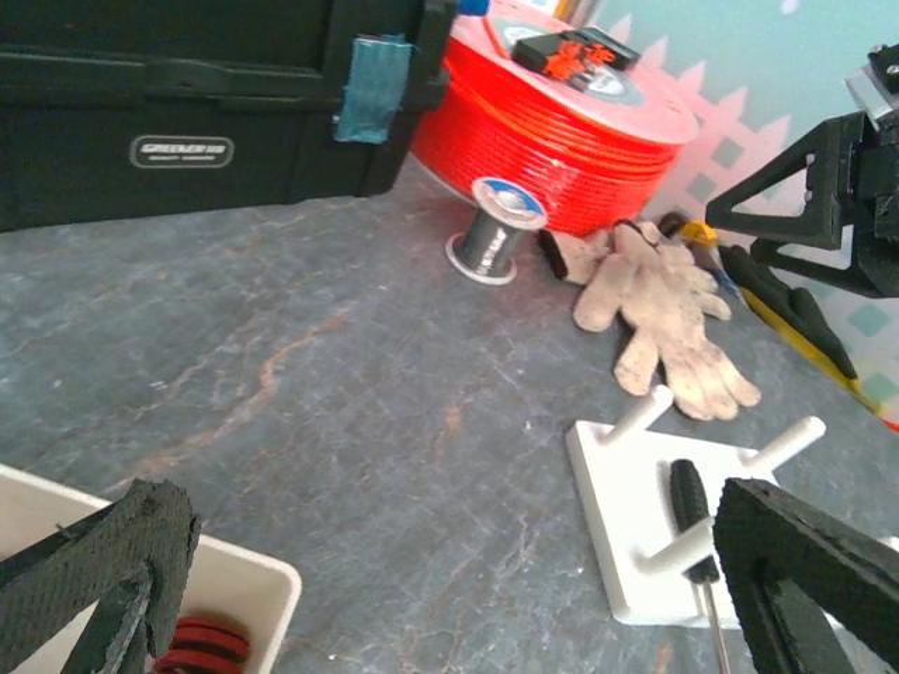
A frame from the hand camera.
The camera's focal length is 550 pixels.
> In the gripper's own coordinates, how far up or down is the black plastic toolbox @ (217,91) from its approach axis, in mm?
up 67 millimetres
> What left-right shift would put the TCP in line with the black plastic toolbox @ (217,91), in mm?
left 146 millimetres
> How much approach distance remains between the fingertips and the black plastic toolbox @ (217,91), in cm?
27.8 centimetres
